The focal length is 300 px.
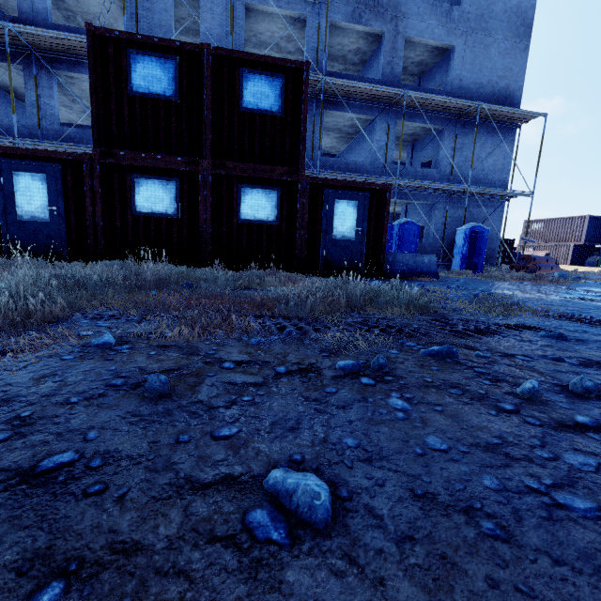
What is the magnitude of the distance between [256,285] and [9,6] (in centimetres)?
2287

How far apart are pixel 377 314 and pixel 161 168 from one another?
647 centimetres

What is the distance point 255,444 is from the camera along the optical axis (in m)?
1.07

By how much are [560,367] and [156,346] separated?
272 centimetres

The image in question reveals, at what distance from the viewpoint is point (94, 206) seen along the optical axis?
7062 millimetres

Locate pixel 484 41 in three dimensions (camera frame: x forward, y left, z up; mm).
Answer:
(16094, -9832, 13856)

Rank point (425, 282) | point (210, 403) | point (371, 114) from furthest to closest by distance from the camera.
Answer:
point (371, 114), point (425, 282), point (210, 403)

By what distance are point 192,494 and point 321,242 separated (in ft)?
25.2

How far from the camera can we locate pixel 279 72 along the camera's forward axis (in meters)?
7.28

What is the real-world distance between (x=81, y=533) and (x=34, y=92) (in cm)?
1880

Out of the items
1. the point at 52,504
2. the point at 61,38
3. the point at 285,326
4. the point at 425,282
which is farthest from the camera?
the point at 61,38

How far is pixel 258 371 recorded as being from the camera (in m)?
1.71

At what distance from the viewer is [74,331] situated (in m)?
2.26

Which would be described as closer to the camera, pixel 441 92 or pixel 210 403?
pixel 210 403

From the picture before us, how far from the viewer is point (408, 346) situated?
91.0 inches

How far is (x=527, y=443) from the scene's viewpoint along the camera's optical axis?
1.16 meters

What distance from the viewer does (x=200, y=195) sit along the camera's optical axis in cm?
736

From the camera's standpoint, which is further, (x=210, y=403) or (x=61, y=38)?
(x=61, y=38)

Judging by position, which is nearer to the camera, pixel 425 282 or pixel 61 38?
pixel 425 282

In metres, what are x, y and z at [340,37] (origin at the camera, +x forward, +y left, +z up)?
(16.33, -2.17, 14.31)

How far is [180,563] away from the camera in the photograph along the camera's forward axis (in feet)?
2.16

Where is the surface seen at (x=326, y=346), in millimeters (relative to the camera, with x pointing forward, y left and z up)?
(2209, -190, -342)

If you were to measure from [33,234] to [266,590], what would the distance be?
29.5ft
